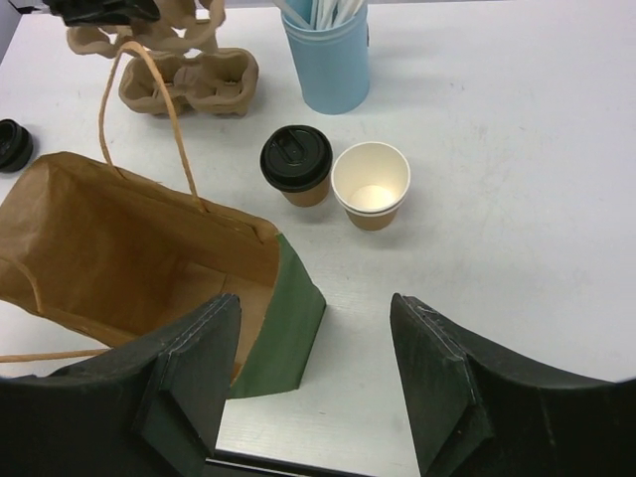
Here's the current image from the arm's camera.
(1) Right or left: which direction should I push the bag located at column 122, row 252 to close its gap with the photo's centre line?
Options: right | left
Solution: right
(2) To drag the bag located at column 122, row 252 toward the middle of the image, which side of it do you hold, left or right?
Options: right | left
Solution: right
